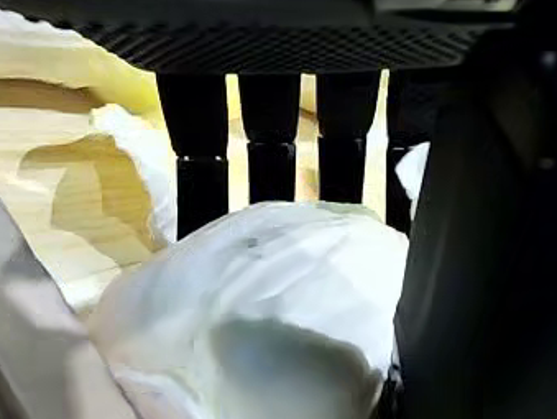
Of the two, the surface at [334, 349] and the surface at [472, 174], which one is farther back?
The surface at [334, 349]
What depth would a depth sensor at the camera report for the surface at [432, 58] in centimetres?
7.2 centimetres
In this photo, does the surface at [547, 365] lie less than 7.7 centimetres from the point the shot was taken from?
Yes
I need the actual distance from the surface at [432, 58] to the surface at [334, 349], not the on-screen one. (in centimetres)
4.6 centimetres
